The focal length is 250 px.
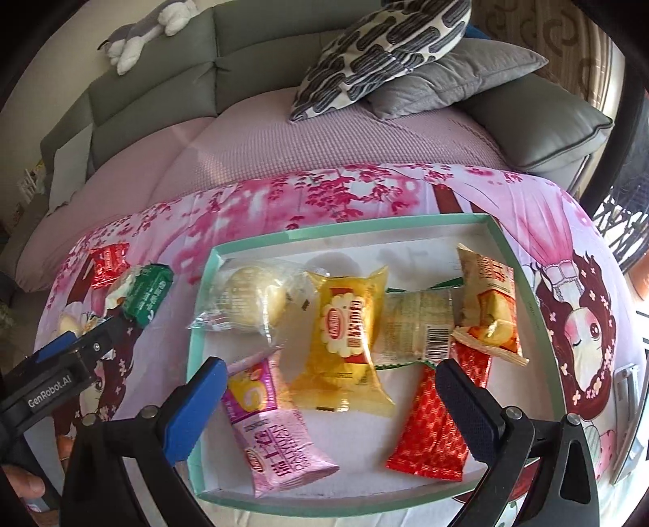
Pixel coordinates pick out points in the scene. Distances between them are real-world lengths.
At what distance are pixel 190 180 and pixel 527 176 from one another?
60.3 centimetres

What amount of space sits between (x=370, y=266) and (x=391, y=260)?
22 mm

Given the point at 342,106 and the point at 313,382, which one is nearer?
the point at 313,382

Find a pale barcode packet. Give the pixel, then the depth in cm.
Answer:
[422, 328], 16.7 cm

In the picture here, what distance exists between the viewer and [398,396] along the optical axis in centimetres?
17.2

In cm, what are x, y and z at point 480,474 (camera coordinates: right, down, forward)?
(11.5, 14.4, 12.3)

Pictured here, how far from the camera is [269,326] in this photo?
180 millimetres

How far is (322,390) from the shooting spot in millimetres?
154

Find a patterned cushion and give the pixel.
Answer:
[377, 53]

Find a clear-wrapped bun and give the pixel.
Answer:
(247, 300)

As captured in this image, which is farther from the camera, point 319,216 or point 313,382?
point 319,216

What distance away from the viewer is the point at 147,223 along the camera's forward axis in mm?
327

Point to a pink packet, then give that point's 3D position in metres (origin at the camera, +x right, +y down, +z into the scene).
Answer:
(271, 425), at (-0.036, 0.087, 0.137)

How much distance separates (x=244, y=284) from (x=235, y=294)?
0.011 metres

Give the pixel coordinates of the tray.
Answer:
(365,226)

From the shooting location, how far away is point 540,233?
230 millimetres

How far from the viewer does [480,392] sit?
0.074 metres

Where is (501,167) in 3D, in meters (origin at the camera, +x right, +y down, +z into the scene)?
(0.312, -0.216, 0.335)

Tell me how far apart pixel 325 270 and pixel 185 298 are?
0.157m

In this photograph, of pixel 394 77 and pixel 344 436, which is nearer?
pixel 344 436

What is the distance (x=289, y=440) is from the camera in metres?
0.134

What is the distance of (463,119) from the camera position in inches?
14.54

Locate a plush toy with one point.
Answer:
(137, 36)
